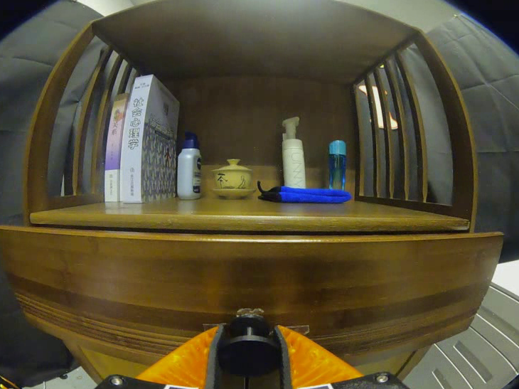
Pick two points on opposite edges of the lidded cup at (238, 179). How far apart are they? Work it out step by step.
Real span ≈ 6.9 cm
Edge pixels: (214, 179), (252, 179)
Apparent span = 252 - 214 = 38 px
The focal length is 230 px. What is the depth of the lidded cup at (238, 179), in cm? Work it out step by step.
Distance = focal length × real span / apparent span = 230 × 6.9 / 38 = 41.8 cm
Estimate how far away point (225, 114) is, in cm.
48.7
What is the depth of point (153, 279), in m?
0.155
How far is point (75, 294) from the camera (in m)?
0.159
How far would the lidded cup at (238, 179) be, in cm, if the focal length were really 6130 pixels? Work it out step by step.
Distance = focal length × real span / apparent span = 6130 × 6.9 / 38 = 1113.1 cm
